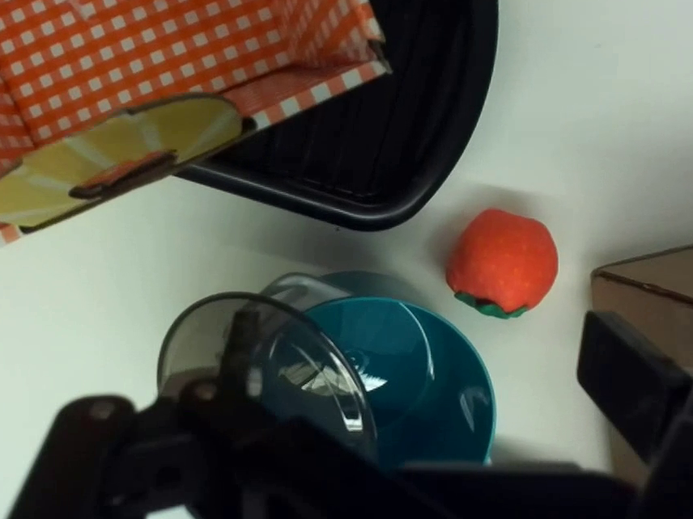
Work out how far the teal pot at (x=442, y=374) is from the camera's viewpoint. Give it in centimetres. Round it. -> 32
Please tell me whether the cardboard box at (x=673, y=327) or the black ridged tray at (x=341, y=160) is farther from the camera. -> black ridged tray
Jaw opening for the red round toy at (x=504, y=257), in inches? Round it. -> 2
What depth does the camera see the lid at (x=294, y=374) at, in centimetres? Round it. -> 24
